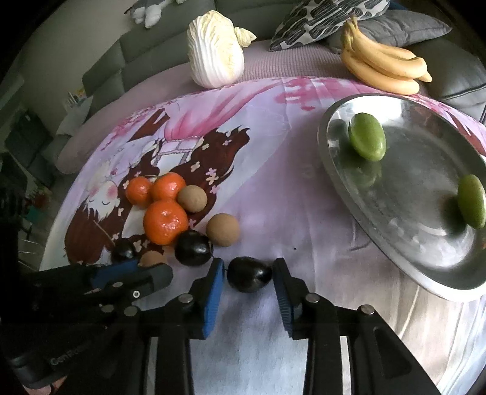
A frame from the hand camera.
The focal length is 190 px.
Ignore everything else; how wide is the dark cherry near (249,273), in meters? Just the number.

0.030

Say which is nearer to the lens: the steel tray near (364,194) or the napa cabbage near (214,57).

steel tray

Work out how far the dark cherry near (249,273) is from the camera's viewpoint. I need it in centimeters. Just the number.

11.6

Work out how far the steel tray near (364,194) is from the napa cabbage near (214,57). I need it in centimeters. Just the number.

34.9

